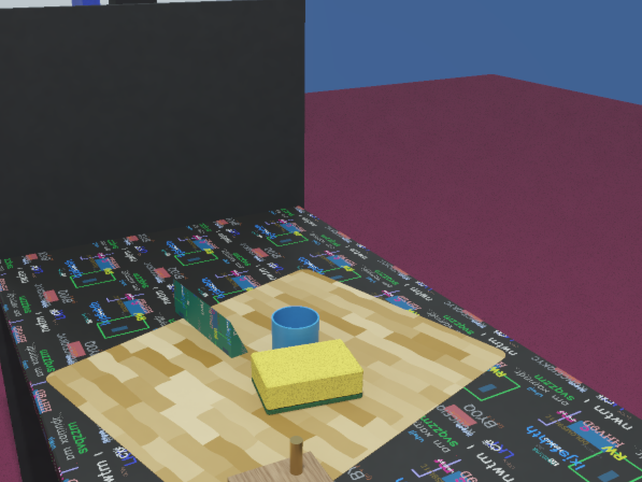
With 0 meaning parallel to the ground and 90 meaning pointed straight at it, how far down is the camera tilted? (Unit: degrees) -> 22 degrees
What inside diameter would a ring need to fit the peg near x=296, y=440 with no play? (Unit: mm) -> 13 mm
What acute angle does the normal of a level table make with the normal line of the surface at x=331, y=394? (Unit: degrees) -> 88 degrees
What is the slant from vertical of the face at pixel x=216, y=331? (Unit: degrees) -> 0 degrees
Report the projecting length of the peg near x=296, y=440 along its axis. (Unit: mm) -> 36 mm
